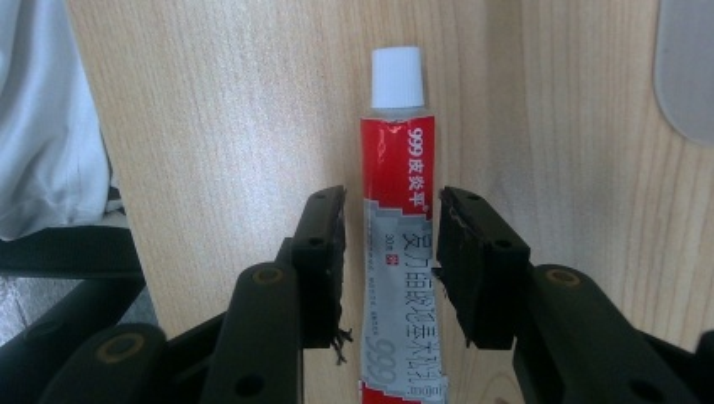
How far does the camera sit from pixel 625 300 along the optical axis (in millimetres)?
134

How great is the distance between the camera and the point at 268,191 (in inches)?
4.88

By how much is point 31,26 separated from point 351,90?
14.0cm

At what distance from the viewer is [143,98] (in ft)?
0.381

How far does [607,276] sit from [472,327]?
87 mm

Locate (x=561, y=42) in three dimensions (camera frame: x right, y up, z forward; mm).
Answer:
(63, 49, 111)

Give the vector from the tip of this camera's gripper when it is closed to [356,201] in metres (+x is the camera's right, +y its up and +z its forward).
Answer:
(-0.009, 0.007, 0.013)

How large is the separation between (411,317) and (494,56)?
82 millimetres

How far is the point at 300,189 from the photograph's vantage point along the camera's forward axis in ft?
0.406

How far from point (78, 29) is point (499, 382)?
191 mm

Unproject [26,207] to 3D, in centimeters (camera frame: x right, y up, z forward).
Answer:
(-18.1, -0.3, 19.9)

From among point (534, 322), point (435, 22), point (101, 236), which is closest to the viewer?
point (534, 322)

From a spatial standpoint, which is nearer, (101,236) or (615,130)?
(615,130)

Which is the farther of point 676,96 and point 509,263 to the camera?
point 676,96

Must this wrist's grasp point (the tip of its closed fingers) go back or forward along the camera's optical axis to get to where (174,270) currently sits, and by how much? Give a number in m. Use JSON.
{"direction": "forward", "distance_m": 0.020}

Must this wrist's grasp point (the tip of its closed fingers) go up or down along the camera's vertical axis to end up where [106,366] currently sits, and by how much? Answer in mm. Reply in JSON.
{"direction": "down", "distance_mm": 17}

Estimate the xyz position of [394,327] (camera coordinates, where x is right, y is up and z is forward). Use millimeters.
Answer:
(10, -34, 98)

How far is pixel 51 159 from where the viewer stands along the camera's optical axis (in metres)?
0.184

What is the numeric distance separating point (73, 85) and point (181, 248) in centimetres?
10.5

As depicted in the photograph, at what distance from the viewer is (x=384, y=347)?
100mm

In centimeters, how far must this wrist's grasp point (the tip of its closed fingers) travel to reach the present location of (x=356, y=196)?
1.7

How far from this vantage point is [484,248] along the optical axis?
72 millimetres

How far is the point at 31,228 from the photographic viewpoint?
0.700ft

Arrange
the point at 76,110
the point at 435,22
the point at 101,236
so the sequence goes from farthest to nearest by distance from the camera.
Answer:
the point at 101,236 → the point at 76,110 → the point at 435,22

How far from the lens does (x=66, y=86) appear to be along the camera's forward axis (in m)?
0.166

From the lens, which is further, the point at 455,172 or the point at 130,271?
the point at 130,271

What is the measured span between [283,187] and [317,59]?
4.2 centimetres
